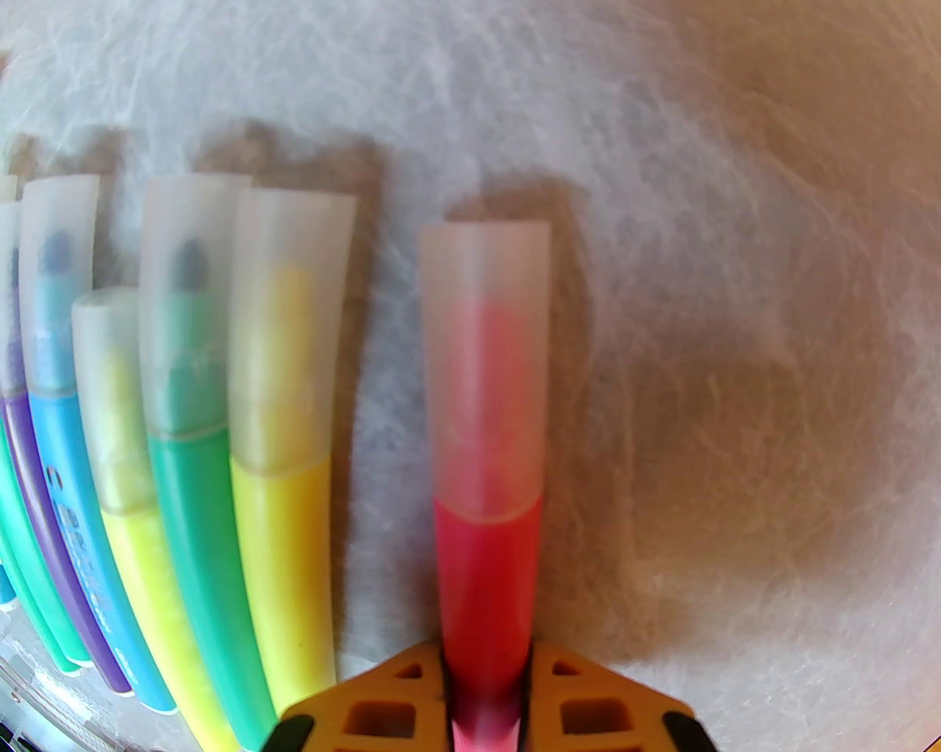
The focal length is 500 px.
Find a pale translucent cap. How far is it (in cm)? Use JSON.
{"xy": [485, 272], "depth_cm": 5.0}
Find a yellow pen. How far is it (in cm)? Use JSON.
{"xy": [292, 236], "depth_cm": 5.3}
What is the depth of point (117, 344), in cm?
5.9
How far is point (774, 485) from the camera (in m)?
0.07
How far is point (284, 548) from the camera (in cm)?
6.7
